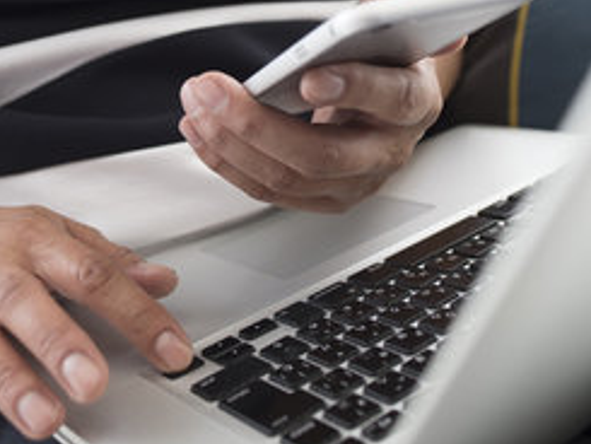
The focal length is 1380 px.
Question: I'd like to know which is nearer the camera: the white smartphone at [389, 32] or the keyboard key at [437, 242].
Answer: the white smartphone

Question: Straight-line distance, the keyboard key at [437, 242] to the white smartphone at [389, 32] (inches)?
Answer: 6.8 inches

